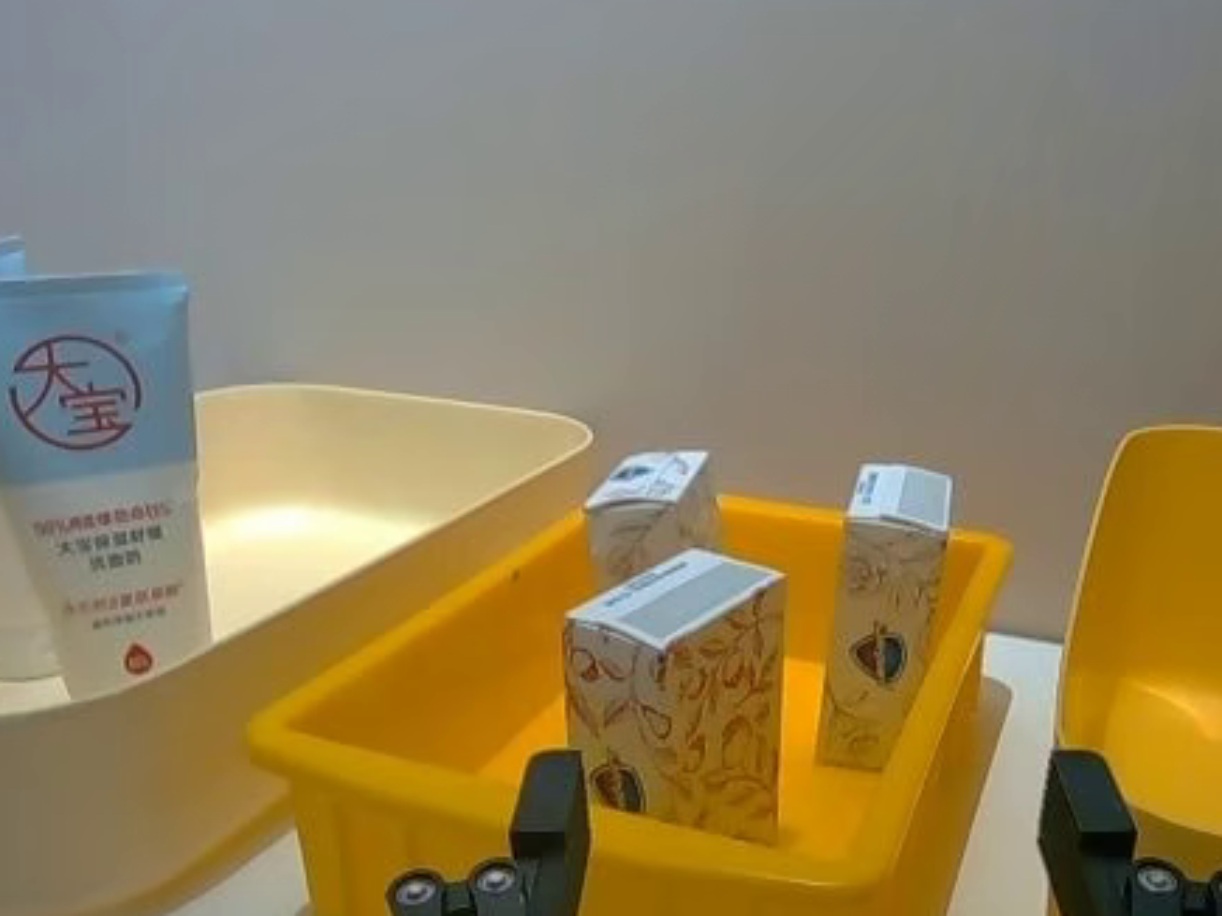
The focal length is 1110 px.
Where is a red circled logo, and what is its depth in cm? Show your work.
Position in the image: (74, 394)
Opposite edges: (75, 335), (75, 448)
Apparent span = 448 − 335 = 113 px
Real span ≈ 3.7 cm
Distance from the camera = focal length × real span ÷ apparent span = 1110 × 3.7 ÷ 113 = 36.3 cm
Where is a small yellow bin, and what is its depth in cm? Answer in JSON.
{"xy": [386, 790], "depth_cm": 27.5}
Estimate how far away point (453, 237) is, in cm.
56.8
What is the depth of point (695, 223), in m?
0.52
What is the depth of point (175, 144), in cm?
61.1
